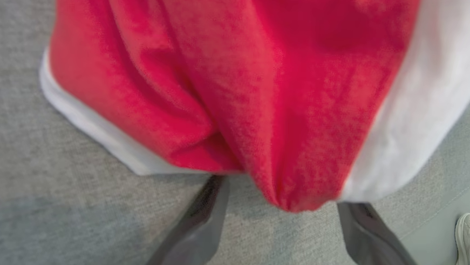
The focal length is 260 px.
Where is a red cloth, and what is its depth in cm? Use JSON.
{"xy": [238, 72], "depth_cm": 5.5}
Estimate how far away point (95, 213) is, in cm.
7.6
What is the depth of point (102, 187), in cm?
7.7
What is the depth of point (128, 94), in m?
0.061
